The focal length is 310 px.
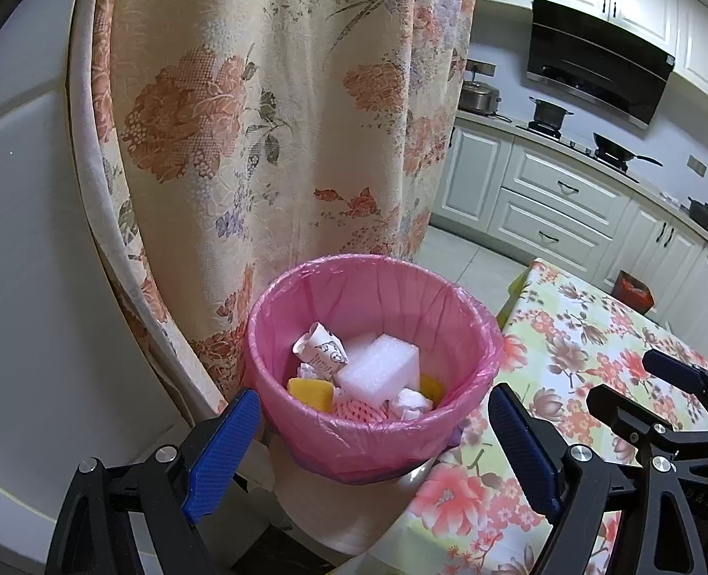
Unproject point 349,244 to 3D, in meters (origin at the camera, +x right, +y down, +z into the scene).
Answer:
(-0.007, -0.061, 0.436)

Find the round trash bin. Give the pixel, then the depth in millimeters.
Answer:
[374, 443], 206 millimeters

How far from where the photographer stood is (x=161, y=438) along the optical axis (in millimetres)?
245

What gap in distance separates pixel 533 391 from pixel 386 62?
431mm

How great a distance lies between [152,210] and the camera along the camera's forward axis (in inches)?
7.18

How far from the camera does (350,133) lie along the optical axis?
0.336m

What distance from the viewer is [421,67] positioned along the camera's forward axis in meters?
0.389

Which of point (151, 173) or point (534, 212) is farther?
point (534, 212)

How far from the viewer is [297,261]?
15.52 inches

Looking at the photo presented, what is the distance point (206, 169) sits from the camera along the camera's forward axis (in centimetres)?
18.7

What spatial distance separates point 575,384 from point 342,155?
427mm

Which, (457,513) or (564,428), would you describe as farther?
(564,428)

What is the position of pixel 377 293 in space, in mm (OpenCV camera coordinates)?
(31, 8, 413)

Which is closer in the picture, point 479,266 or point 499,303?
point 499,303

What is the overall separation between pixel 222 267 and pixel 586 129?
2.309m

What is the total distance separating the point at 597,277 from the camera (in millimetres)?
1445

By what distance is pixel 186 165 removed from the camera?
0.178m

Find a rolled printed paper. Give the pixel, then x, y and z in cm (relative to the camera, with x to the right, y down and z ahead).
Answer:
(322,353), at (-3.9, 7.9, 37.1)

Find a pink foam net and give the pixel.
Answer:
[361, 409]

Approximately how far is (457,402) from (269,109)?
0.305 meters
